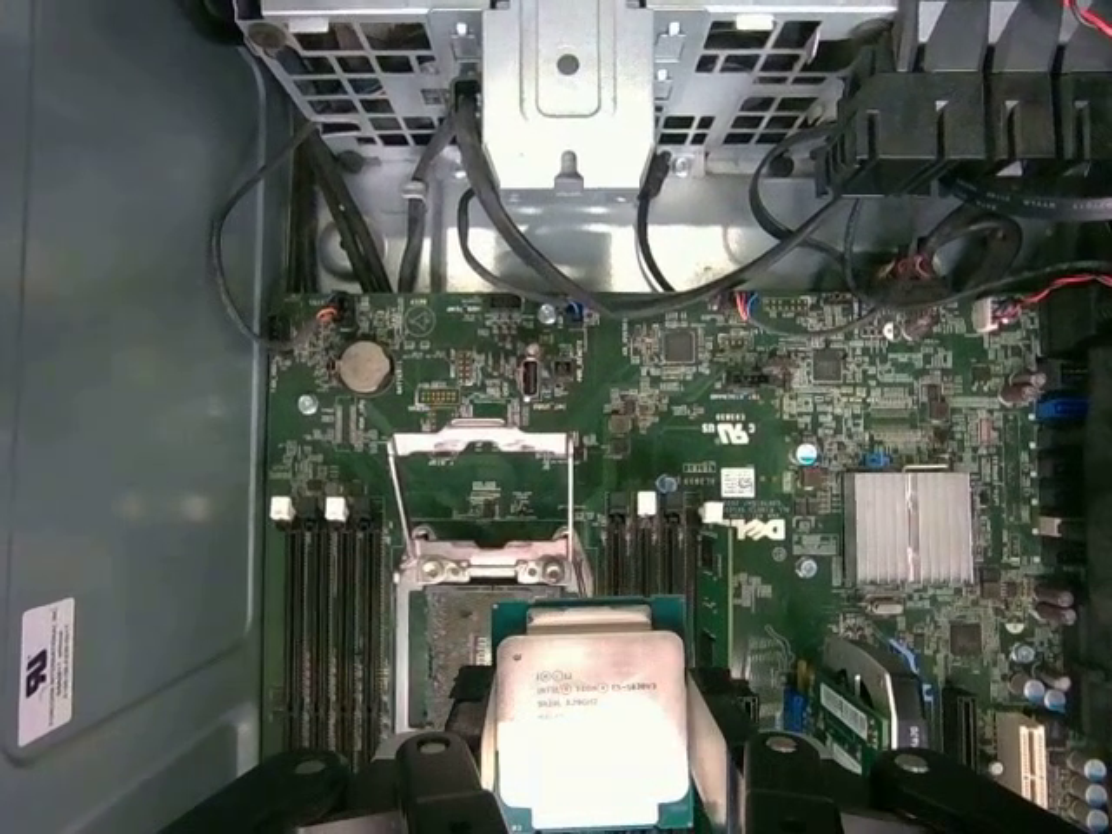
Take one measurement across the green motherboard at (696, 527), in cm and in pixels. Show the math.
Actual size ≈ 29.1 cm
Edge pixels: (270, 526), (1033, 529)
Size in pixels = √((1033 − 270)² + (529 − 526)²) = 763 px
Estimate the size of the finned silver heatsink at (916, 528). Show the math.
Actual size ≈ 4.6 cm
Edge pixels: (847, 528), (972, 528)
Size in pixels = 972 − 847 = 125 px
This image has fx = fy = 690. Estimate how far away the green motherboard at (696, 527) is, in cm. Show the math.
Depth = focal length × actual size ÷ size in pixels = 690 × 29.1 ÷ 763 = 26.3 cm
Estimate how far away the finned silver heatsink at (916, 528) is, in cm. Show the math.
Depth = focal length × actual size ÷ size in pixels = 690 × 4.6 ÷ 125 = 25.4 cm
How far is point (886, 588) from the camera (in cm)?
26.4
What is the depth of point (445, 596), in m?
0.263
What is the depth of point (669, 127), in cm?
26.6
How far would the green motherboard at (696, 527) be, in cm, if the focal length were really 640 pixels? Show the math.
Depth = focal length × actual size ÷ size in pixels = 640 × 29.1 ÷ 763 = 24.4 cm
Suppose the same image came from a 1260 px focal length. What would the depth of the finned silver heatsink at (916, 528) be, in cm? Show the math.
Depth = focal length × actual size ÷ size in pixels = 1260 × 4.6 ÷ 125 = 46.4 cm
